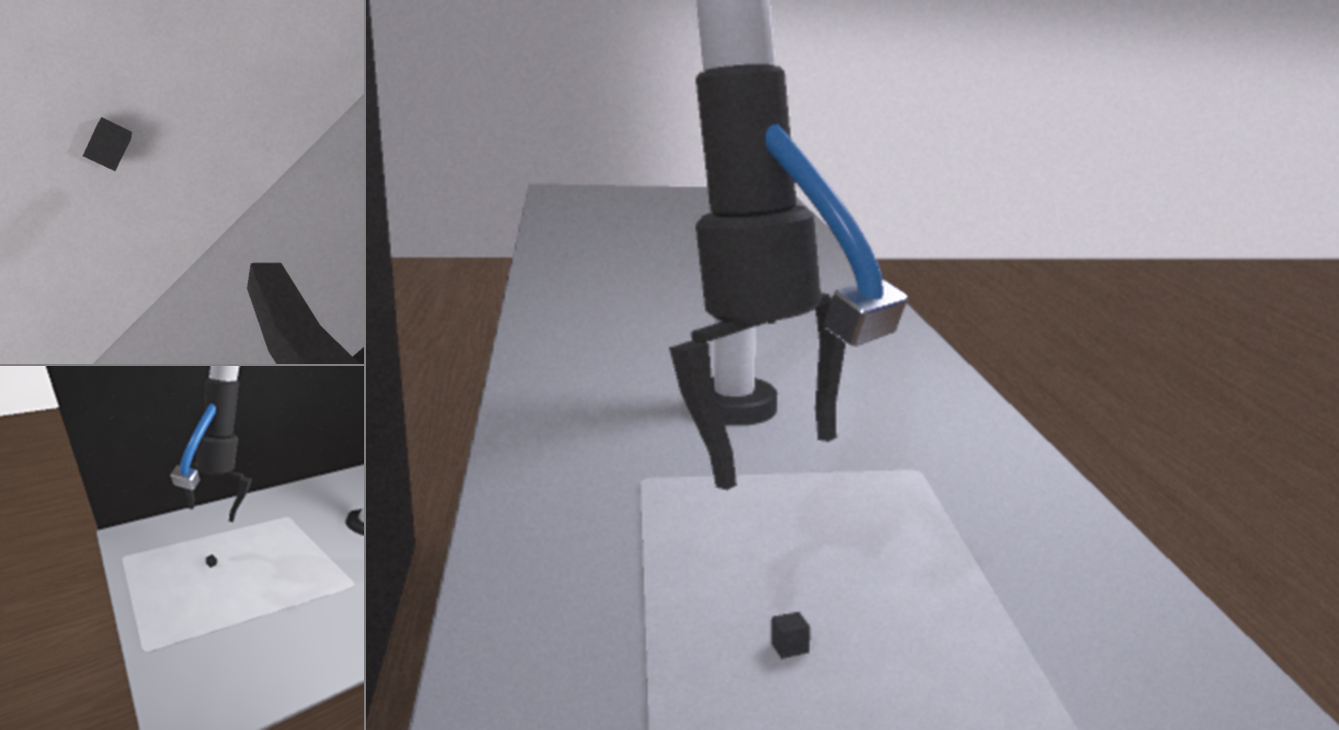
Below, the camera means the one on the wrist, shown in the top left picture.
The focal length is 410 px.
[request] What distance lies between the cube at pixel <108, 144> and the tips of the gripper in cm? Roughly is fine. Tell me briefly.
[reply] From the end effector fingertips to the cube at pixel <108, 144> it is 12 centimeters.
